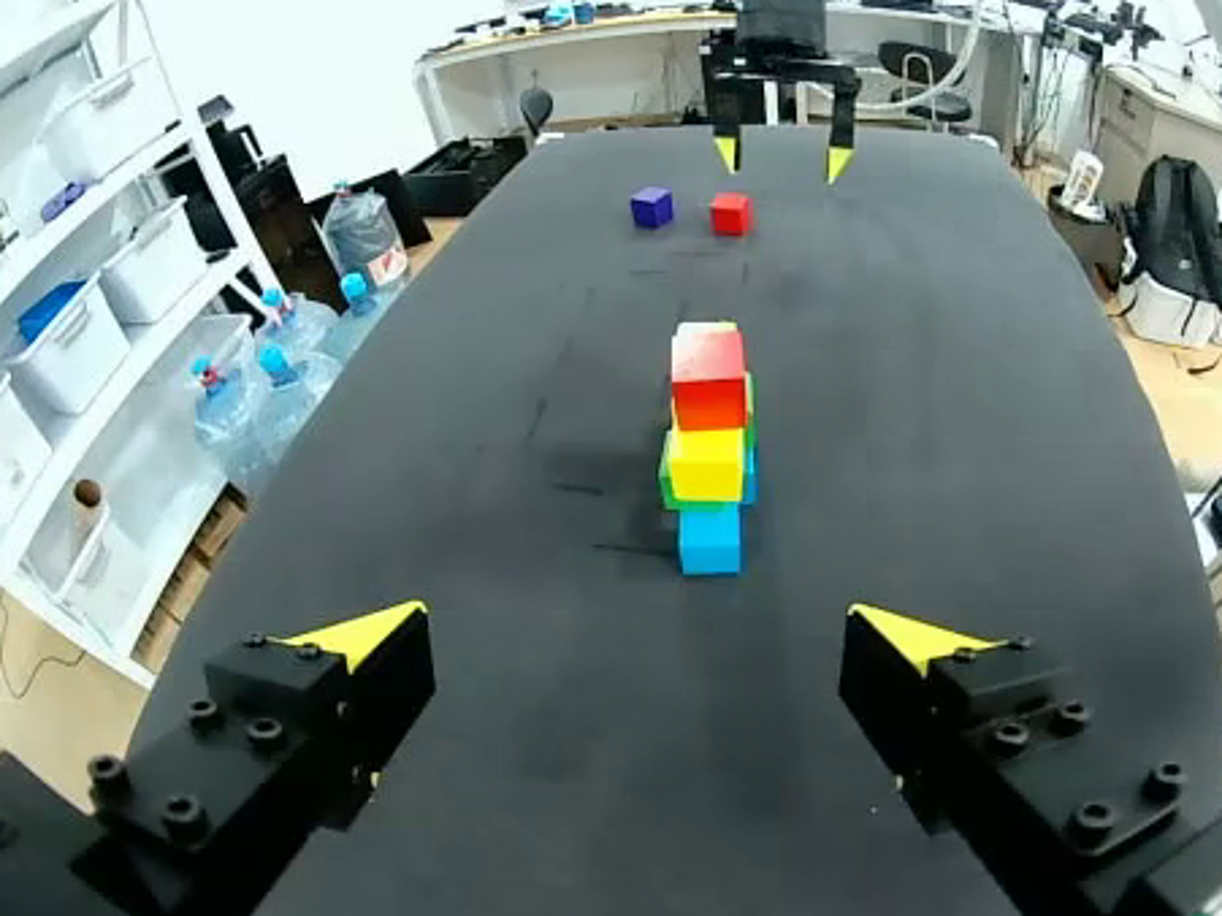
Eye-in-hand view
Sliding the red cube located at <730, 210> over to the yellow cube located at <705, 459> would move it in the image in this vertical direction: down.
toward the yellow cube located at <705, 459>, the camera-relative depth direction for the small purple cube located at <651, 204>: closer
the red cube located at <730, 210> is the destination; in depth from the camera, the yellow cube located at <705, 459> goes farther
The way the yellow cube located at <705, 459> must go, vertically in the frame, to land at the small purple cube located at <651, 204> is up.
